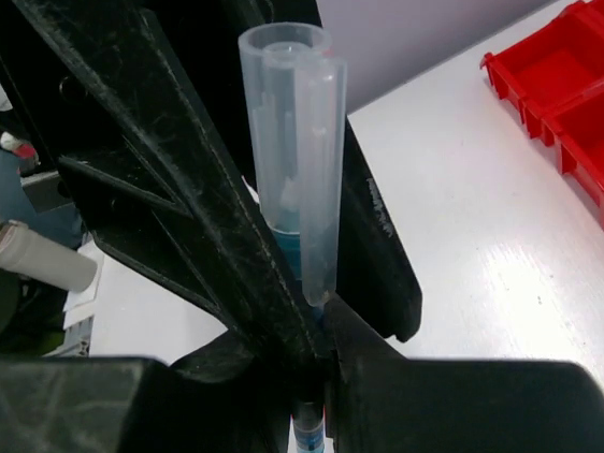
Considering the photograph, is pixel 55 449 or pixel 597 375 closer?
pixel 55 449

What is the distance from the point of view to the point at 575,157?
42.8cm

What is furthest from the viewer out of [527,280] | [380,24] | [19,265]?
[19,265]

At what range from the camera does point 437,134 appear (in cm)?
63.5

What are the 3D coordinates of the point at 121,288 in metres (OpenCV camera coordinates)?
(-0.363, 0.125, 0.868)

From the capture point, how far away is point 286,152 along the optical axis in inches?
2.68

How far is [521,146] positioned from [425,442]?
60.8 cm

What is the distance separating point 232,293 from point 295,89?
0.136 ft

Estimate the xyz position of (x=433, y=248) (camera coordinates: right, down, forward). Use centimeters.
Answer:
(17.5, 2.9, 55.0)

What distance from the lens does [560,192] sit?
49.5cm

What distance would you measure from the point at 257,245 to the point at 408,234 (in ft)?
1.731

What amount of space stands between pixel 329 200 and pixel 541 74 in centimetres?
64.8

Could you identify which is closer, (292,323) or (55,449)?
(55,449)

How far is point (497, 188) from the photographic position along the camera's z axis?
1.778ft

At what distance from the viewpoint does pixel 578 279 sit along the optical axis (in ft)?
1.445

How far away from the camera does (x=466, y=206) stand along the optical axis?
55.3 centimetres

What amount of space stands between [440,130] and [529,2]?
0.283m

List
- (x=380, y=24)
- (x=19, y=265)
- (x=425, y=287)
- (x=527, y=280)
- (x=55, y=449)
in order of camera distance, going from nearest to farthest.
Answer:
(x=55, y=449)
(x=527, y=280)
(x=425, y=287)
(x=380, y=24)
(x=19, y=265)

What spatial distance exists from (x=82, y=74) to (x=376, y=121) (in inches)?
26.90

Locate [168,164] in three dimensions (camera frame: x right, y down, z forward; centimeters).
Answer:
(-2.3, -1.1, 7.6)

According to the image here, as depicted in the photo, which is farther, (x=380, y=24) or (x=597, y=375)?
(x=380, y=24)

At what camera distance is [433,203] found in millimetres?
582

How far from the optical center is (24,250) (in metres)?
0.826
